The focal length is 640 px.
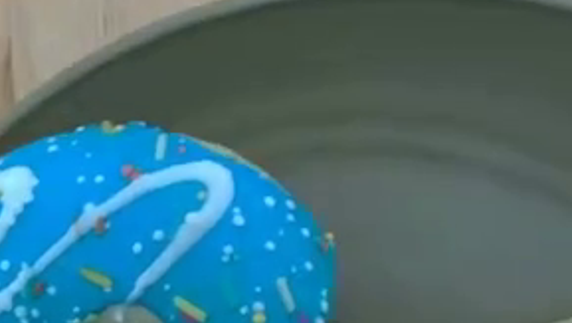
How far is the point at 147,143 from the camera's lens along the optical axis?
8.8 cm

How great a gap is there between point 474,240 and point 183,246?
0.202ft

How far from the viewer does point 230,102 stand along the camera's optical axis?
0.409 ft

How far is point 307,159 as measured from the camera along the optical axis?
0.126 metres

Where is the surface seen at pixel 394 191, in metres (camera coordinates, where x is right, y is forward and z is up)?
(0.019, 0.125, -0.006)

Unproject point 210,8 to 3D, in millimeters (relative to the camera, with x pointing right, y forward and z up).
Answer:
(-15, 130, 30)

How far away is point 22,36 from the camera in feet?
0.465

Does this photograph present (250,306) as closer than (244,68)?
Yes

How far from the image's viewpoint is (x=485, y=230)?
4.85 inches

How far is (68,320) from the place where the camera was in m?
0.081

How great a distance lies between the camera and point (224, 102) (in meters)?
0.125

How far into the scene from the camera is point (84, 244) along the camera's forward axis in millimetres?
82

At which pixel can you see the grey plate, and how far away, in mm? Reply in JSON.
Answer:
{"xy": [487, 137], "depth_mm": 123}

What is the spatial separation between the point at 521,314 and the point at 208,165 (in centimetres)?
6.6

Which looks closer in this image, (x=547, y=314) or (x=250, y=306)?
(x=250, y=306)

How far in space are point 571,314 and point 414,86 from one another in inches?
1.91

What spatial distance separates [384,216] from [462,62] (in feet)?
0.099

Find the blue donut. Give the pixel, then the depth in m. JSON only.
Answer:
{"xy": [105, 298], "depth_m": 0.082}
